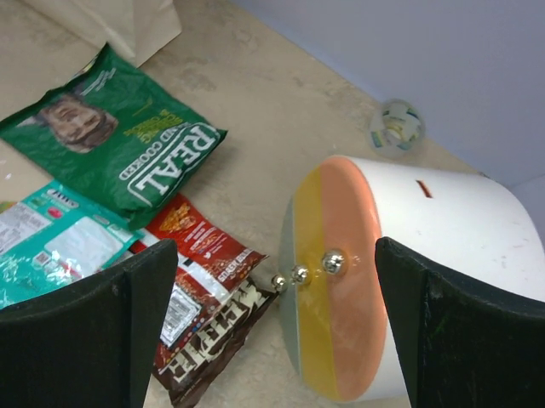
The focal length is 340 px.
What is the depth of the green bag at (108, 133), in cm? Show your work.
Actual span ≈ 19.4 cm
Edge pixels: (69, 188), (150, 78)
Apparent span = √((150 - 69)² + (188 - 78)²) = 137 px
Depth = focal length × actual span / apparent span = 340 × 19.4 / 137 = 48.1 cm
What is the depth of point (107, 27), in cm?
46.5
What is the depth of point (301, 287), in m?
0.36
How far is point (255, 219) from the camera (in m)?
0.49
